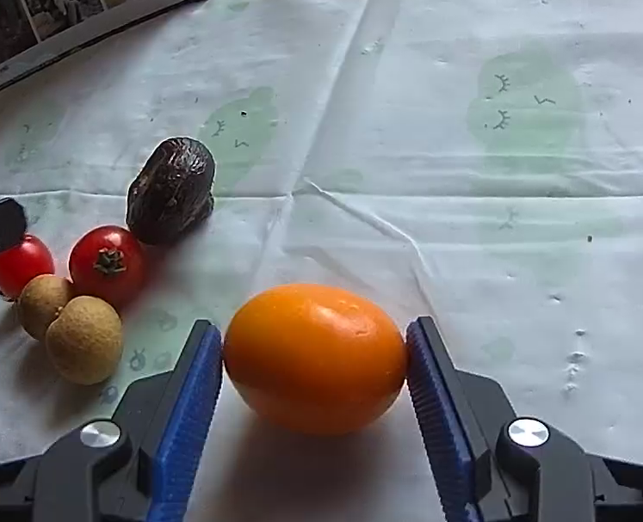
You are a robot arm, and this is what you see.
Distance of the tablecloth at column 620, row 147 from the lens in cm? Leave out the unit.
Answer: 15.7
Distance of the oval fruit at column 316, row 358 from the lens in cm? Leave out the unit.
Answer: 11.1
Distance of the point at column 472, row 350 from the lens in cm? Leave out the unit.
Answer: 13.5
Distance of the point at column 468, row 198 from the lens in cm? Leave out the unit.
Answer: 16.5
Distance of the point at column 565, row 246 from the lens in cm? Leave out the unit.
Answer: 14.3
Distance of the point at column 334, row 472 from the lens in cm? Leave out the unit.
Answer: 12.6
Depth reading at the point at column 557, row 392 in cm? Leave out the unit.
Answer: 12.0
